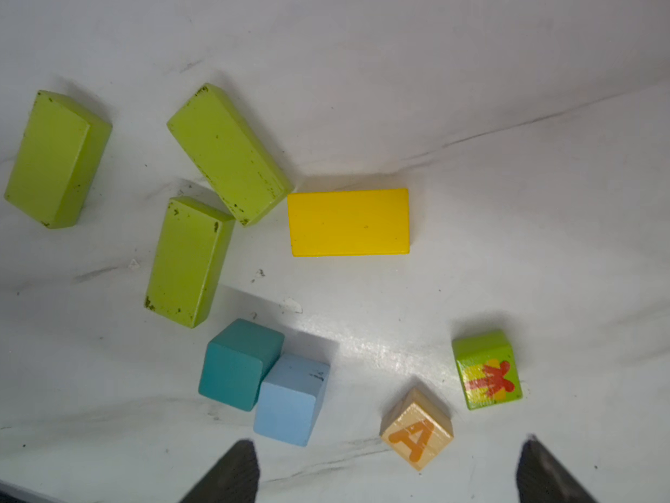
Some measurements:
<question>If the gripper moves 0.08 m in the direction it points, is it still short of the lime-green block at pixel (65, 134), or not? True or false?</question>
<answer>true</answer>
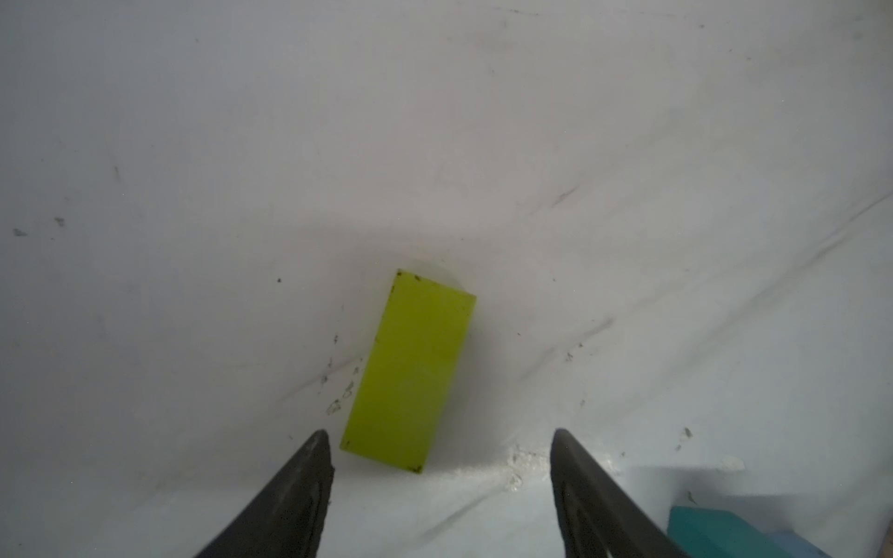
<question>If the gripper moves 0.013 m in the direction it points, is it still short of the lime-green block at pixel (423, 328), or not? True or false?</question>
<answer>true</answer>
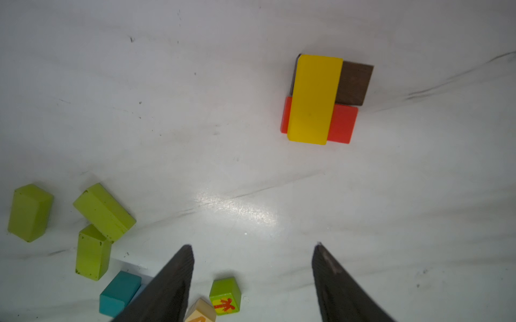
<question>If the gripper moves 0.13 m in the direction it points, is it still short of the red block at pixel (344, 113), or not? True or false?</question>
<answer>false</answer>
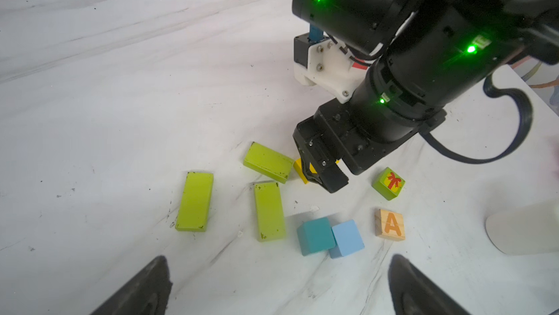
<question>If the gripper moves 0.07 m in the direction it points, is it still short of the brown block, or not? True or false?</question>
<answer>true</answer>
